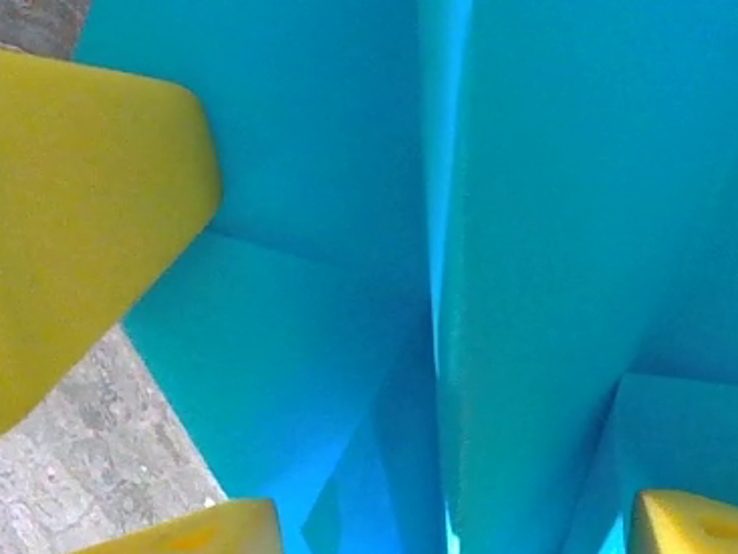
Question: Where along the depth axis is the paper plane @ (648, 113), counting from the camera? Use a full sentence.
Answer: In this image, the depth of the paper plane @ (648, 113) is roughly 7.5cm.

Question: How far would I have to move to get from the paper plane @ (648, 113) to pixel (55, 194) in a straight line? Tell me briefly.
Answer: distance from the paper plane @ (648, 113) to pixel (55, 194) is roughly 5.6cm

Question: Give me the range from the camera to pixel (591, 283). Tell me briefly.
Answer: Judging by eye, pixel (591, 283) is 8.2cm from the camera.

